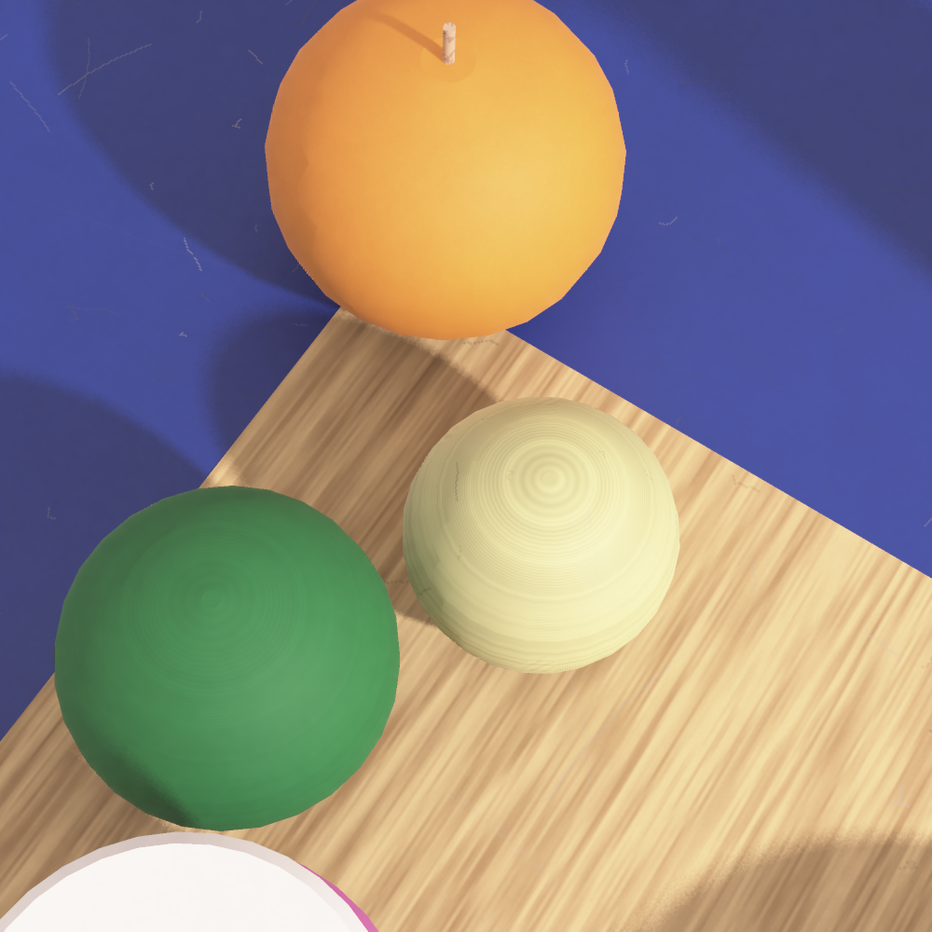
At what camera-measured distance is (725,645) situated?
0.382 metres

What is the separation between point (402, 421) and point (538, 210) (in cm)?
6.8

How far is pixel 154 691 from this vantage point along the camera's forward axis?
0.311 metres

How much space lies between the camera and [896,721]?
14.80 inches

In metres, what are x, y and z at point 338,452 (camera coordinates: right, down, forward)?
(-0.029, -0.003, 0.398)

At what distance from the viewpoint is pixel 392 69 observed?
354 millimetres

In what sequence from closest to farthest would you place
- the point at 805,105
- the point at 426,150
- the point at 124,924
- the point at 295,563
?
1. the point at 124,924
2. the point at 295,563
3. the point at 426,150
4. the point at 805,105

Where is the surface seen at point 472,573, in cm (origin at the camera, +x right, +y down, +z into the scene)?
(0.1, 2.1, 33.7)

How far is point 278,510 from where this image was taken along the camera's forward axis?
0.330 metres

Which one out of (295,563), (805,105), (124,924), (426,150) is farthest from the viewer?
(805,105)

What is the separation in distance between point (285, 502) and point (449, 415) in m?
0.076

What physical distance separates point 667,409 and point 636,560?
7.5 cm

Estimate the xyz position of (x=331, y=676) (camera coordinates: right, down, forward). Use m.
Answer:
(-0.024, 0.038, 0.318)

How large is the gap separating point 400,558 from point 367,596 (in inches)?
2.32

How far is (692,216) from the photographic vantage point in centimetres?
42.6

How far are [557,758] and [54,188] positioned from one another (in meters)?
0.183

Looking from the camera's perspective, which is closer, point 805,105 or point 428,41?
point 428,41

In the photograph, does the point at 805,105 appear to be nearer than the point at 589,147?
No

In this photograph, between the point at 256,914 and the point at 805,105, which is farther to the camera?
the point at 805,105

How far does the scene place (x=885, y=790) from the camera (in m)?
0.370

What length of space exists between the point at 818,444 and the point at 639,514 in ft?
0.263

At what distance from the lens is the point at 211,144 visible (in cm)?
43.1

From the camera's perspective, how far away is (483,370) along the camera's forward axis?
1.337 feet
